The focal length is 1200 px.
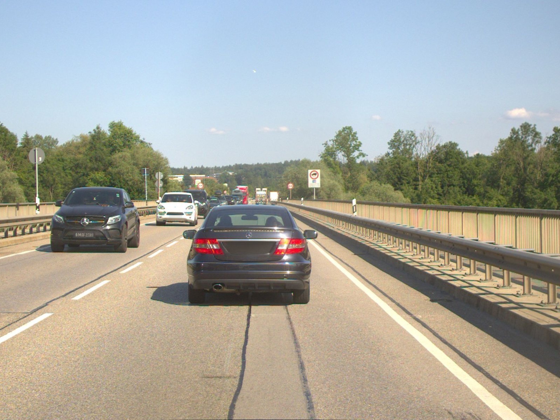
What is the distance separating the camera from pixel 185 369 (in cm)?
1054

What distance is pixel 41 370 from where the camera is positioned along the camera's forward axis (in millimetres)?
10445

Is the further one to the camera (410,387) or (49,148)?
(49,148)

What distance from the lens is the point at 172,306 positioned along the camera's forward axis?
54.1 ft

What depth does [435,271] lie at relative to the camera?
2187cm

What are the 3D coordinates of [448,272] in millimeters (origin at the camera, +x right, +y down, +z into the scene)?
(2995, 1097, 21405)

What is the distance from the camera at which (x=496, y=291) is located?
17.0m

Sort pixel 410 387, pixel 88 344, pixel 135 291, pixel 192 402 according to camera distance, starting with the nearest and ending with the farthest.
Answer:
pixel 192 402 → pixel 410 387 → pixel 88 344 → pixel 135 291

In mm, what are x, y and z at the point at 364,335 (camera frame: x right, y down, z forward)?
(933, 1378, 13284)

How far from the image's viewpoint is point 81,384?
31.7 feet

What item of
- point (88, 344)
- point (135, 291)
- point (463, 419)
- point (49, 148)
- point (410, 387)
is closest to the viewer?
point (463, 419)

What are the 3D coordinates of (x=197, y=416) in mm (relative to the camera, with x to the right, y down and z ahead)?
(-569, 1420, 8295)

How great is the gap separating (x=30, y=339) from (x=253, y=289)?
3665 millimetres

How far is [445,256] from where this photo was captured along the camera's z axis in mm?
23693

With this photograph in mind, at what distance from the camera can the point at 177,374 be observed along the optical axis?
33.8 ft

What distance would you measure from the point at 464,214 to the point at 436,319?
44.8 ft

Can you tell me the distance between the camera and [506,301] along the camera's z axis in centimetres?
1571

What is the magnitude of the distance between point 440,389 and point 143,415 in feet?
8.26

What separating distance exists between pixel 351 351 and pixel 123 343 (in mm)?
2378

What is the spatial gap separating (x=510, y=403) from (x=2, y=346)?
539 cm

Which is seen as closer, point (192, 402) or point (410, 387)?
point (192, 402)

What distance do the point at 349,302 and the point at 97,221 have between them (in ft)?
49.2

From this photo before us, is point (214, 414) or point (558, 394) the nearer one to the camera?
point (214, 414)
